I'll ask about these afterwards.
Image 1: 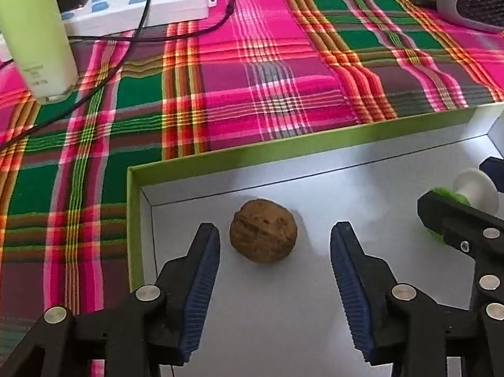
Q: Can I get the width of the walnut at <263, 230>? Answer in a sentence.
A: That'd be about 29 mm.
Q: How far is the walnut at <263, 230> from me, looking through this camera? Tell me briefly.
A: Around 132 mm.
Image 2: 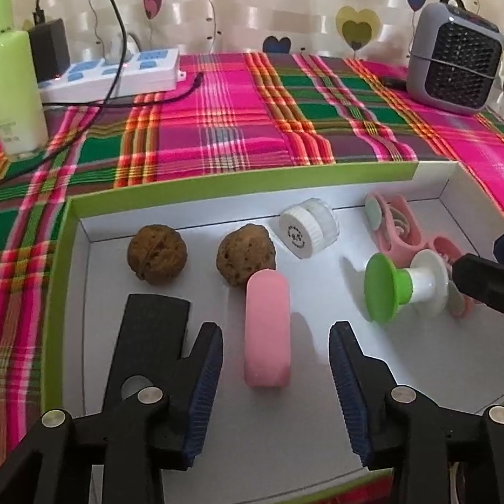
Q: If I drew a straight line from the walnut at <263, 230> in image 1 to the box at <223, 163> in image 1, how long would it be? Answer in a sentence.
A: That's roughly 37 mm.
